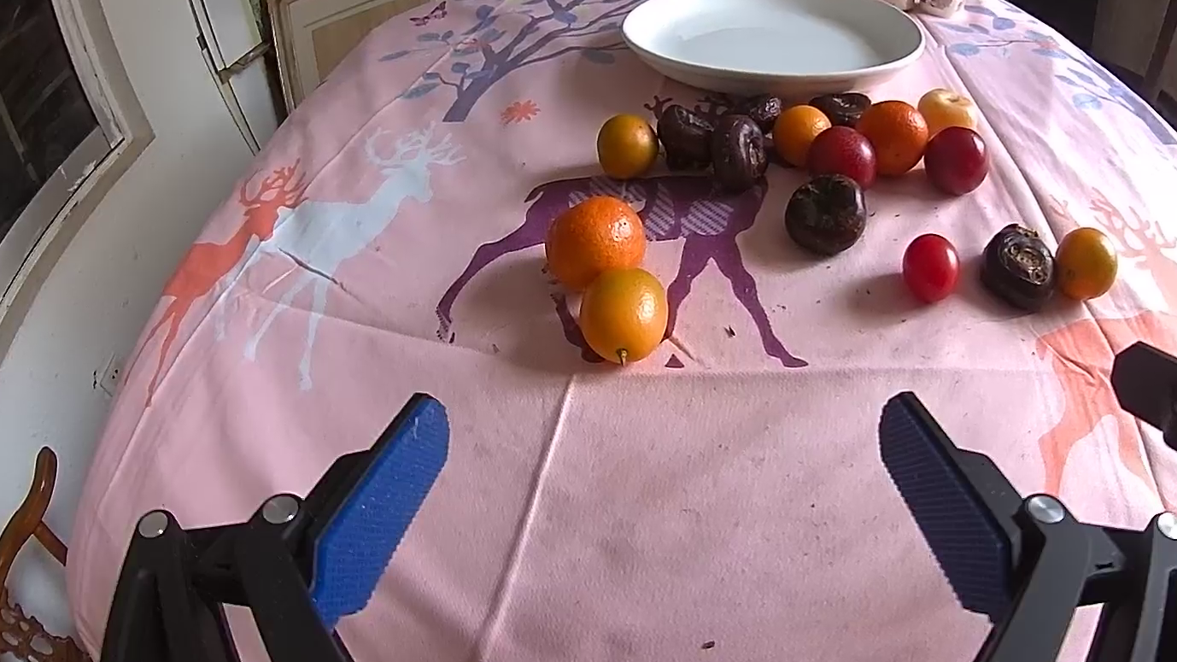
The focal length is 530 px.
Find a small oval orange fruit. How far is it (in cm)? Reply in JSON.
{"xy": [624, 313], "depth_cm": 20.2}
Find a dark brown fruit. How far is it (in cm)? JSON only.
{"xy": [823, 217], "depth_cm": 24.4}
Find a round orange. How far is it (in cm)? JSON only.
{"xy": [600, 236], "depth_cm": 22.2}
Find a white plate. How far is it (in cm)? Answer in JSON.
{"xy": [723, 35], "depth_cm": 45.3}
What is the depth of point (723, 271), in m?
0.252
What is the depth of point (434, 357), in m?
0.226
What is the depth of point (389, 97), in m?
0.439
